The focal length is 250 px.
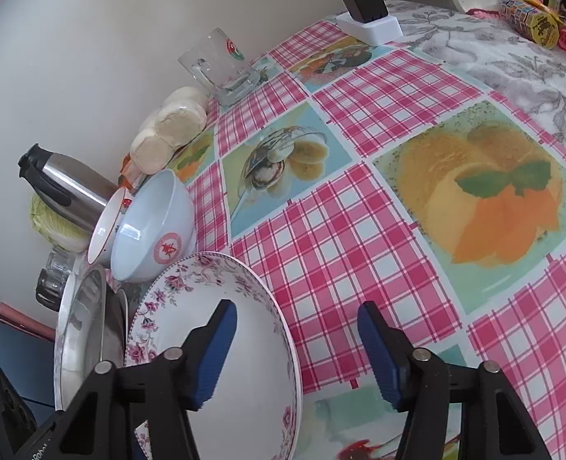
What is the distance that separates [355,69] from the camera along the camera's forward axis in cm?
22.8

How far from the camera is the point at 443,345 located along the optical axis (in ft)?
0.302

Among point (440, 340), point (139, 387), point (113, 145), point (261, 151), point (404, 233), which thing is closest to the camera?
point (139, 387)

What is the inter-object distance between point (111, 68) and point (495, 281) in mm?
694

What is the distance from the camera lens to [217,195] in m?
0.251

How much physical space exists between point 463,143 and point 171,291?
0.249m

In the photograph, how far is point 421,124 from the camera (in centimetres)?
15.2

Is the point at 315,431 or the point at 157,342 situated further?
the point at 157,342

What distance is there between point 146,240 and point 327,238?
0.634 feet

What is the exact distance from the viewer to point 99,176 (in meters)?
0.442

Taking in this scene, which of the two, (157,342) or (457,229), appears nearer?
(457,229)

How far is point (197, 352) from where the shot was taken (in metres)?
0.076

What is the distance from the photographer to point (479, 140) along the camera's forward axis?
12.1cm

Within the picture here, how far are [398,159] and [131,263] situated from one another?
25.5 centimetres

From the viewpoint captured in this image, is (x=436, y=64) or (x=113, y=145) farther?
(x=113, y=145)

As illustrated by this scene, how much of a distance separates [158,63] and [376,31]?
0.456 meters

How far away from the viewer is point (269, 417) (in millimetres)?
114

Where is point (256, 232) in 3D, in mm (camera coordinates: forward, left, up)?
(193, 20, -2)

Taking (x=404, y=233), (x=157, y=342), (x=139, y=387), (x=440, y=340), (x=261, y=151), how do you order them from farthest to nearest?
(x=261, y=151), (x=157, y=342), (x=404, y=233), (x=440, y=340), (x=139, y=387)

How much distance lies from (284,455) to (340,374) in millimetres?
52

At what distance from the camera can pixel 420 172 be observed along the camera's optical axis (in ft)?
0.454

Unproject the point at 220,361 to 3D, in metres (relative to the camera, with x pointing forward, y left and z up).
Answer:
(0.088, 0.025, -0.052)

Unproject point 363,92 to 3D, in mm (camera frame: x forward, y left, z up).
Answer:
(202, -73, 128)
